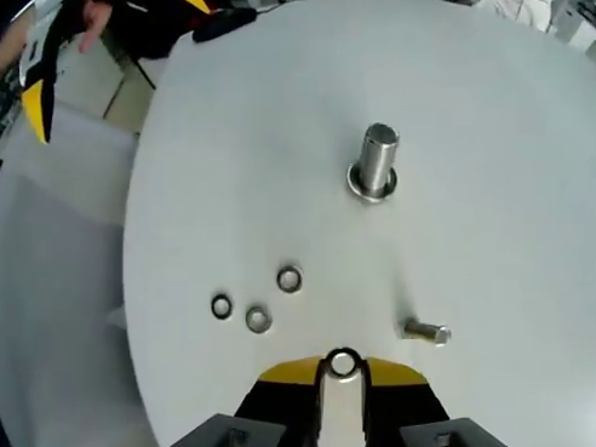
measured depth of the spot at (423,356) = 14 cm
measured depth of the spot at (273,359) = 16 cm
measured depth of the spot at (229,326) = 17 cm
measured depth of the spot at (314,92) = 24 cm
